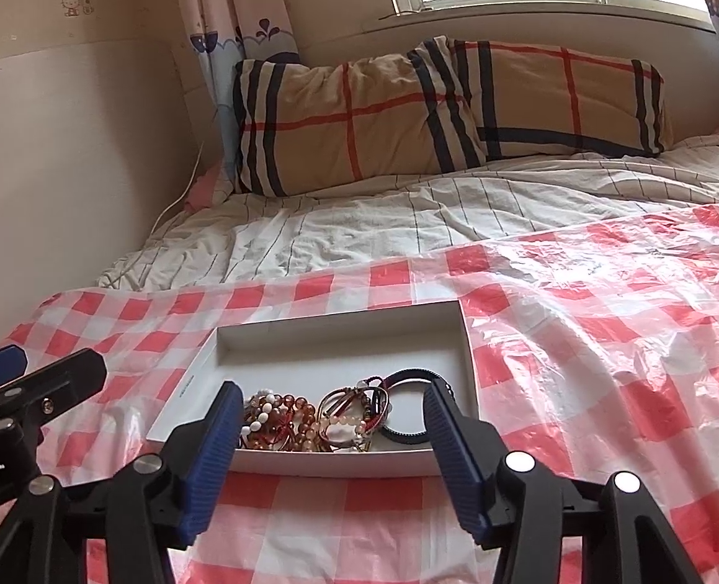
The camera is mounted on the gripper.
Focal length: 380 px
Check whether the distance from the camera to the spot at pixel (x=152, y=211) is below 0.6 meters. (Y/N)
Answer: N
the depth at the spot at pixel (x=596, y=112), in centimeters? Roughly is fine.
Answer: Roughly 72 centimeters.
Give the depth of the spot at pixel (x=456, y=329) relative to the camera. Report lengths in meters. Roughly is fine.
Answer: 0.39 meters, roughly.
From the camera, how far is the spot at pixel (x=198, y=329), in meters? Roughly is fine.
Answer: 0.52 meters, roughly.
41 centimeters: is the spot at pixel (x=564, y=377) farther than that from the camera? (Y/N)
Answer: N
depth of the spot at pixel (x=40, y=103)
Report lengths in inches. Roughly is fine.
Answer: Estimated at 23 inches.
